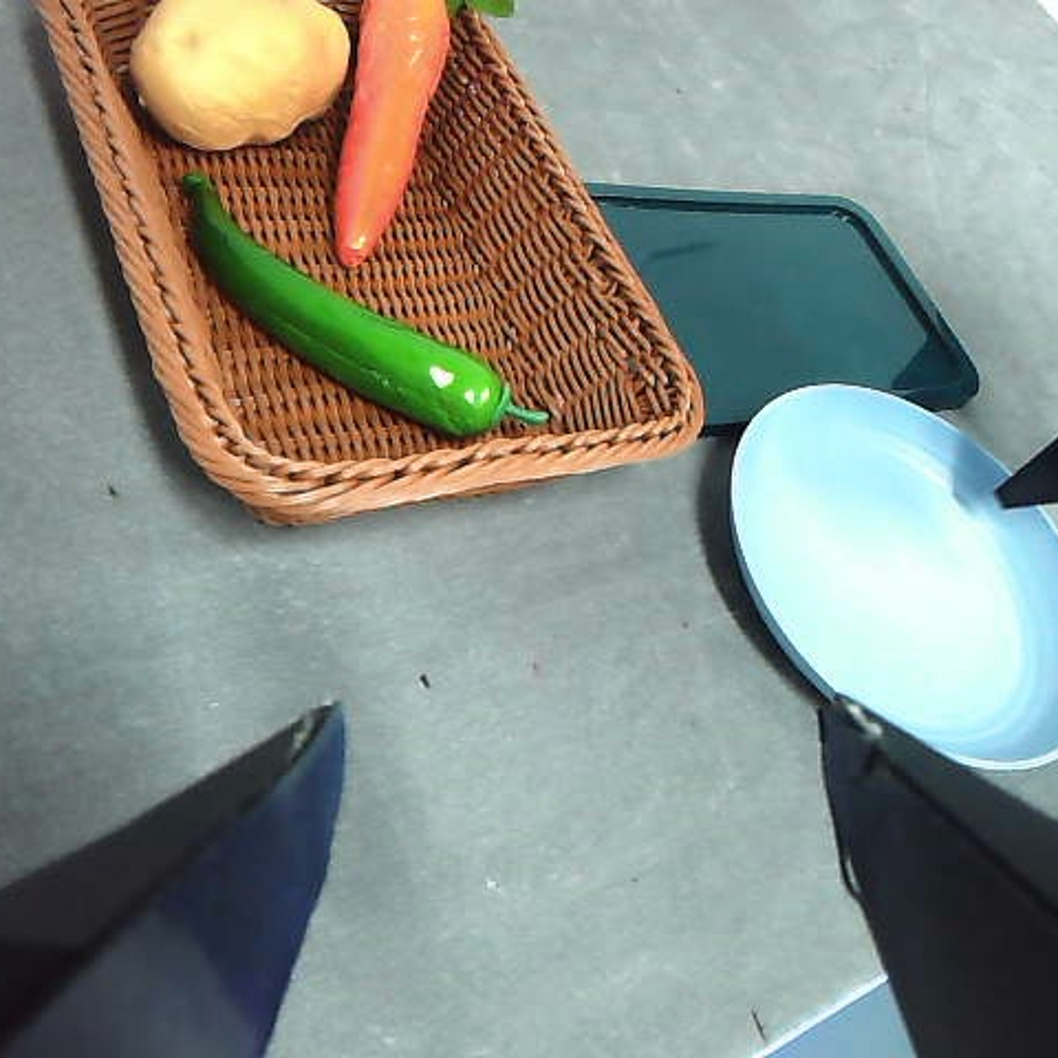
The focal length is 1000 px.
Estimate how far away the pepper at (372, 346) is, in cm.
38.2
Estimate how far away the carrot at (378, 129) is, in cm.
41.3
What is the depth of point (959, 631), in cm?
46.7
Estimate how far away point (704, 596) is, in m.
0.42
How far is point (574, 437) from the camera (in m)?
0.35
